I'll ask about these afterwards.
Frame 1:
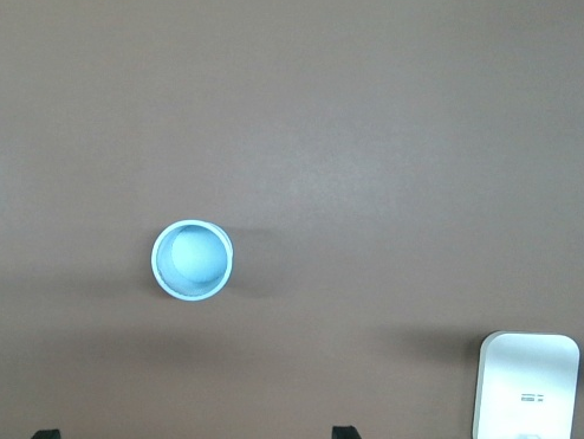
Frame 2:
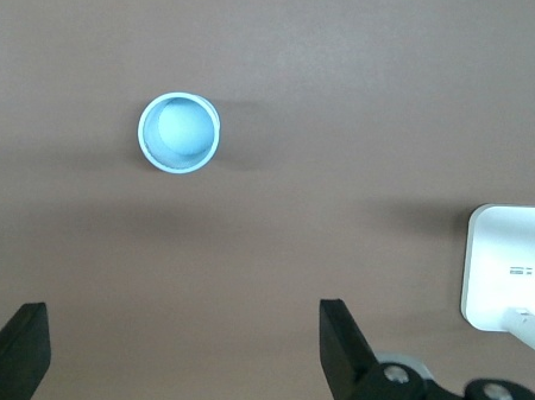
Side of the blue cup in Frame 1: left.
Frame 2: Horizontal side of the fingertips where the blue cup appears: left
